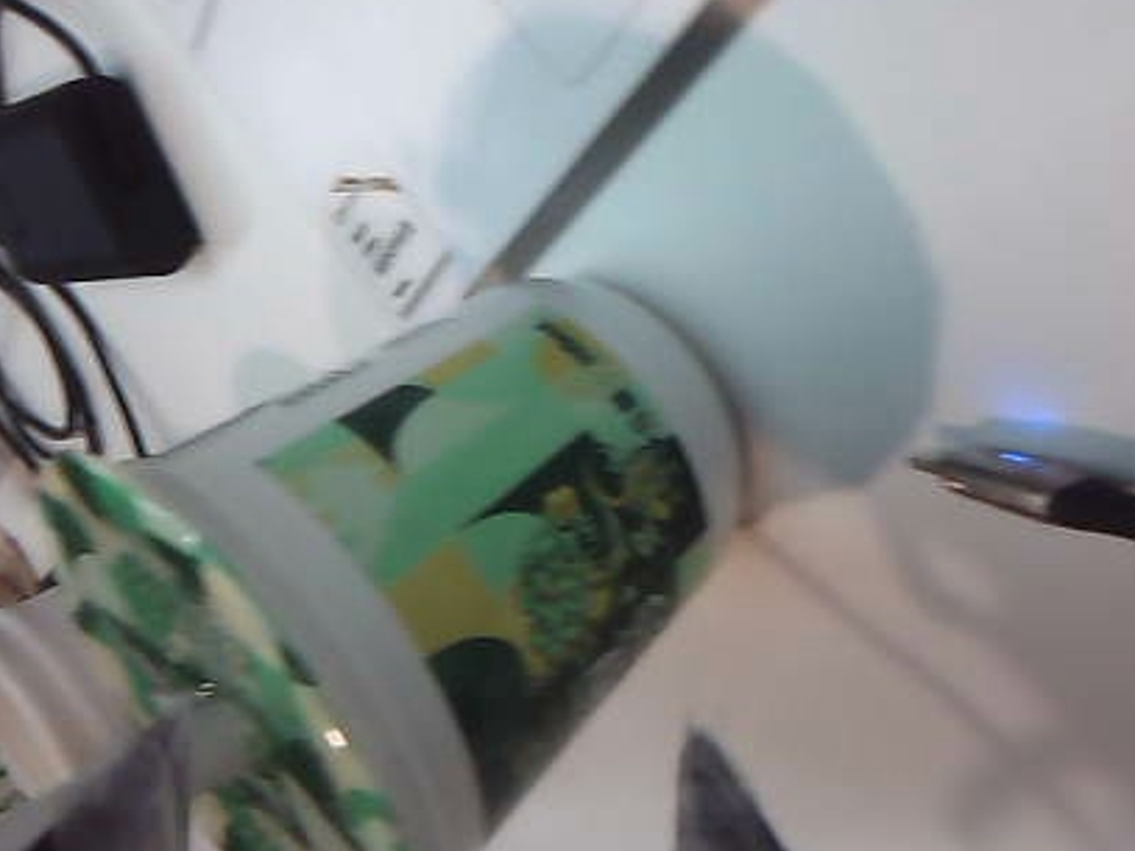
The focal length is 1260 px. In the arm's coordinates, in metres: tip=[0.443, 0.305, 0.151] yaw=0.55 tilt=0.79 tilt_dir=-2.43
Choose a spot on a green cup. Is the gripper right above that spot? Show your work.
Green cup: at (444, 559)
Spot straight below the gripper: (1104, 178)
Gap right in the picture ≈ -0.045 m
Gap up in the picture ≈ -0.054 m
Picture right, in the arm's axes = (cos(yaw), sin(yaw)) = (cos(0.55), sin(0.55)) = (0.853, 0.523)
Picture up, in the arm's axes = (-sin(yaw), cos(yaw)) = (-0.523, 0.853)
Move = gap right × picture right + gap up × picture up = -0.045 × (0.853, 0.523) + (-0.054) × (-0.523, 0.853) = (-0.010, -0.070) m
Goal = tip + move = (0.443, 0.305) + (-0.010, -0.070) = (0.433, 0.235) m
Distance to move = √((-0.010)² + (-0.070)²) = 0.071 m
Lined up (within 0.02 m)? 0.071 ≥ 0.02, so no
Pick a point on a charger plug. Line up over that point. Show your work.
Charger plug: at (999, 481)
Spot straight below the gripper: (1104, 178)
Gap right in the picture ≈ 0.002 m
Gap up in the picture ≈ -0.048 m
Picture right, in the arm's axes = (cos(yaw), sin(yaw)) = (cos(0.55), sin(0.55)) = (0.853, 0.523)
Picture up, in the arm's axes = (-sin(yaw), cos(yaw)) = (-0.523, 0.853)
Move = gap right × picture right + gap up × picture up = 0.002 × (0.853, 0.523) + (-0.048) × (-0.523, 0.853) = (0.027, -0.040) m
Goal = tip + move = (0.443, 0.305) + (0.027, -0.040) = (0.470, 0.265) m
Distance to move = √(0.027² + (-0.040)²) = 0.048 m
Lined up already (within 0.02 m)? 0.048 ≥ 0.02, so no
